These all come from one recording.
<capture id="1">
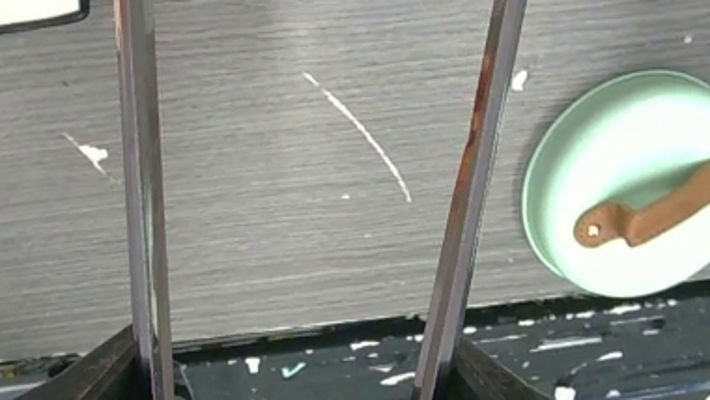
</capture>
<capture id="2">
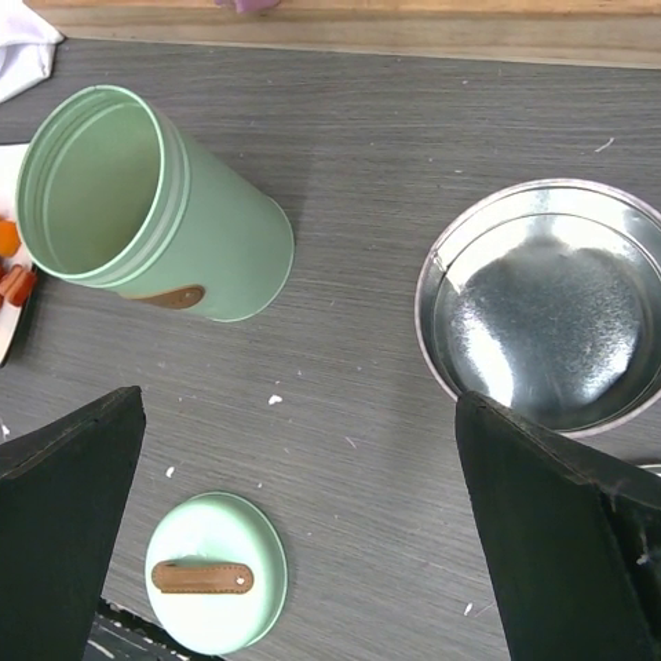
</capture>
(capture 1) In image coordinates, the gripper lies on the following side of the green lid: left.
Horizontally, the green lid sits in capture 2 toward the left.
